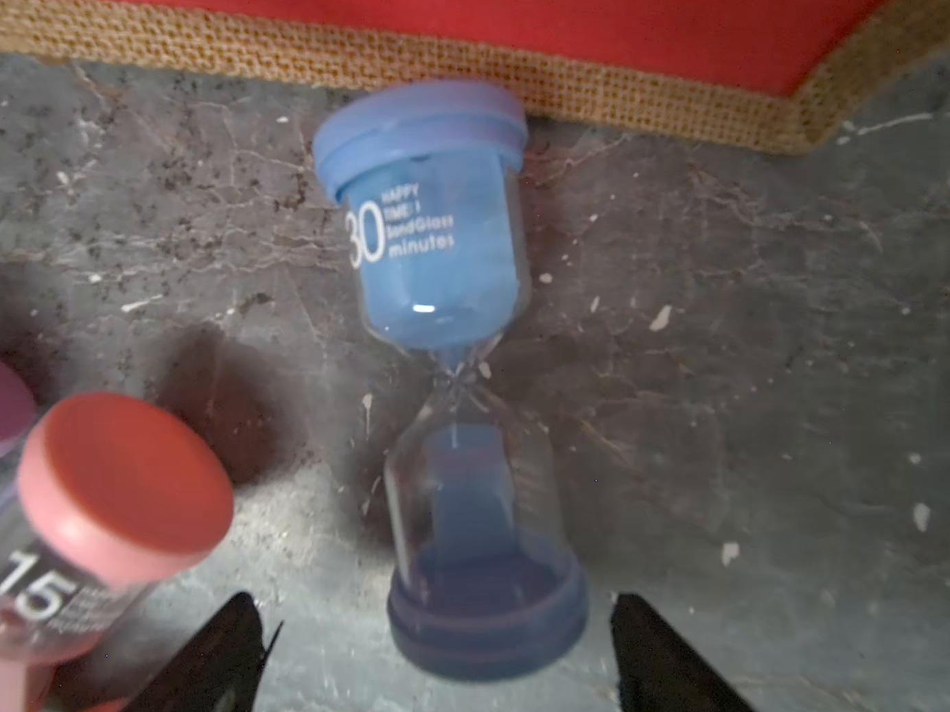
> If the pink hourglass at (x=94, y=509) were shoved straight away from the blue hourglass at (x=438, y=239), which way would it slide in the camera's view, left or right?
left
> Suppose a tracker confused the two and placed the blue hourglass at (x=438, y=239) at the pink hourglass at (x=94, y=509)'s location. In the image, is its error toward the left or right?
left
